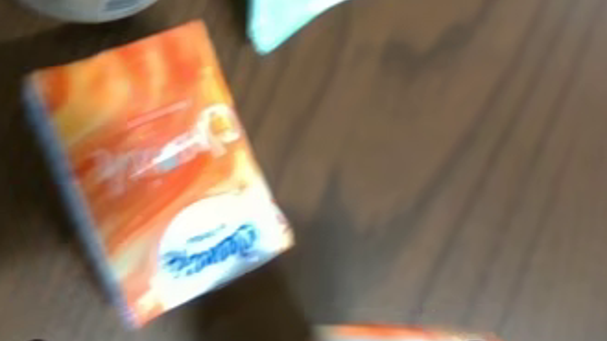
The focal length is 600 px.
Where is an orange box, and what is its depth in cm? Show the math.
Location: (178, 216)
Opposite edges: (107, 49), (209, 290)
Apparent size = √((209 - 107)² + (290 - 49)²) = 262 px
True size ≈ 7.1 cm
Depth = focal length · true size / apparent size = 600 · 7.1 / 262 = 16.3 cm
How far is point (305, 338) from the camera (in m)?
0.204
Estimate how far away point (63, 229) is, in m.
0.181
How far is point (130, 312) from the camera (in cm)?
15.8
